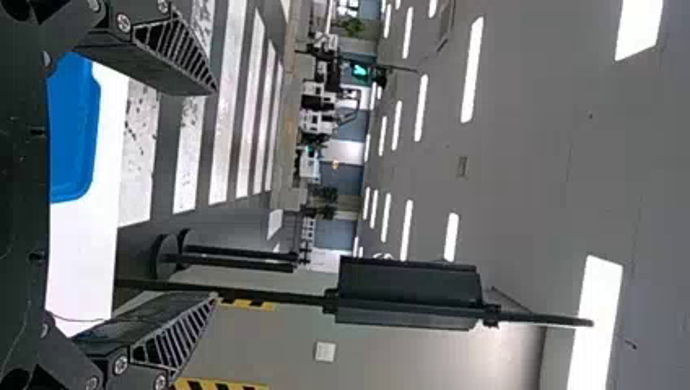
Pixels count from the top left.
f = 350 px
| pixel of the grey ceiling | (x=537, y=177) |
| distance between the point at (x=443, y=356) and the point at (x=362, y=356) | 0.55 m. |
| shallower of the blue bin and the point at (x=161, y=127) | The blue bin. |
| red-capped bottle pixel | Not in frame. |
